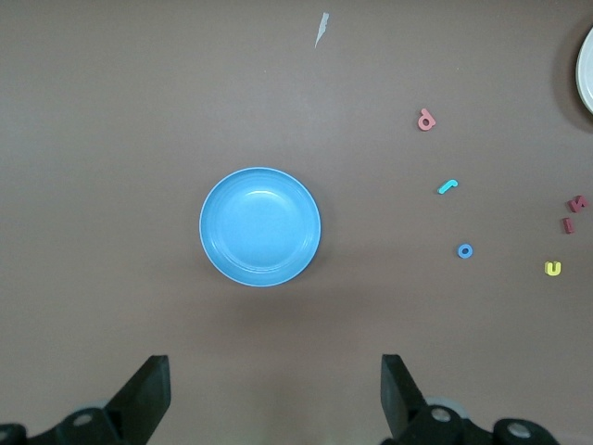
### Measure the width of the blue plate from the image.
20 cm

